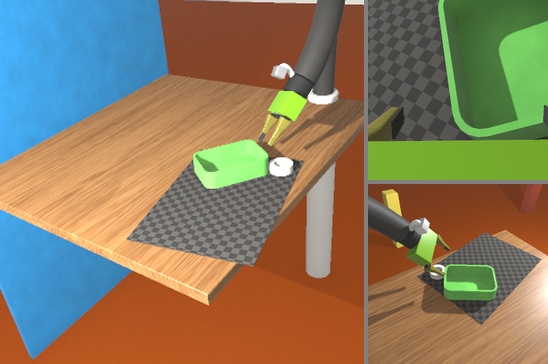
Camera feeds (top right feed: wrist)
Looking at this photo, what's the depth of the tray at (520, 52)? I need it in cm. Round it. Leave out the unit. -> 23
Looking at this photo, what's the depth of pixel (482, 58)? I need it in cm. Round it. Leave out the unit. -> 24
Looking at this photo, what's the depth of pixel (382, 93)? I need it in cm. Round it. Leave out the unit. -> 28
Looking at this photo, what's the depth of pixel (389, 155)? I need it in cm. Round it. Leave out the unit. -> 6
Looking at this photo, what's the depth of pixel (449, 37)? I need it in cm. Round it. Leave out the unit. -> 23
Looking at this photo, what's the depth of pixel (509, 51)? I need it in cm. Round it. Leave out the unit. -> 24
